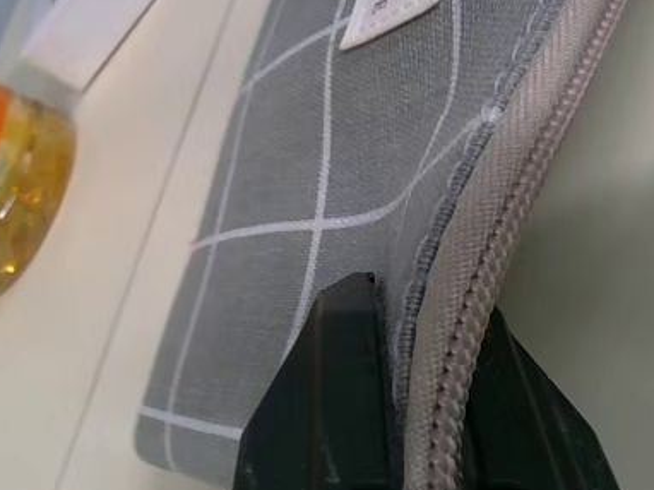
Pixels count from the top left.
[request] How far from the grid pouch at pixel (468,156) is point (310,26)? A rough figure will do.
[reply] The vector from point (310,26) to the grid pouch at pixel (468,156) has a length of 3 in.
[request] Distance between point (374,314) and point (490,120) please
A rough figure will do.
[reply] The straight-line distance between point (374,314) and point (490,120) is 1 in.
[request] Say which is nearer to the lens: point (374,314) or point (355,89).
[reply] In the comparison between point (374,314) and point (355,89), the closer to the camera is point (374,314).
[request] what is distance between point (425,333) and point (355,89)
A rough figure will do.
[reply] As the crow flies, point (425,333) to point (355,89) is 3 in.
